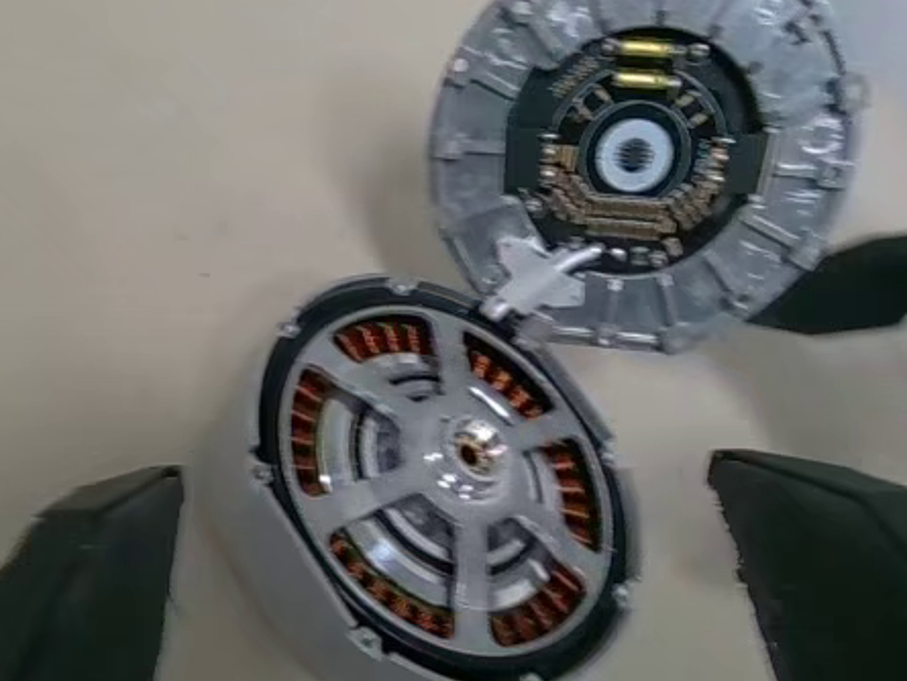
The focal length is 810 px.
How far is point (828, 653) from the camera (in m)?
0.079
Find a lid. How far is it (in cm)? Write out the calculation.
Pixel: (645, 131)
Edges: (432, 117), (852, 158)
Size in the image = √((852 - 432)² + (158 - 117)²) = 422 px
Physical size ≈ 8.3 cm
Depth = focal length × physical size / size in the image = 810 × 8.3 / 422 = 15.9 cm
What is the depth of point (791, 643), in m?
0.086
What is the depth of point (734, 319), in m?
0.169
